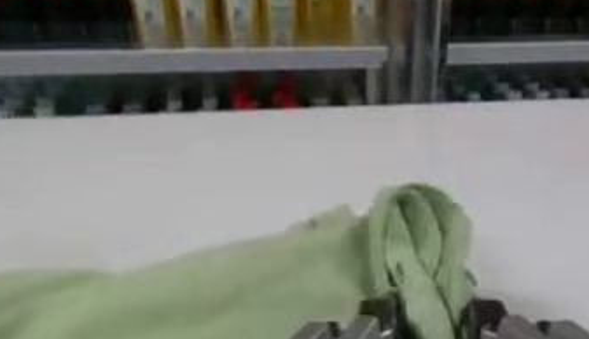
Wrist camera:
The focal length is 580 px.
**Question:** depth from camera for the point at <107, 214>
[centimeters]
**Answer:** 38.2 cm

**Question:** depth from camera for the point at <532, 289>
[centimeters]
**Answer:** 29.1 cm

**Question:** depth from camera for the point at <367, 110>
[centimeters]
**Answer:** 52.7 cm

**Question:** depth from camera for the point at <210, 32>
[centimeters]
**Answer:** 103.9 cm

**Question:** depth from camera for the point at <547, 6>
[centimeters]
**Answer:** 105.8 cm

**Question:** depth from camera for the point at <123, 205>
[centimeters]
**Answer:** 39.1 cm

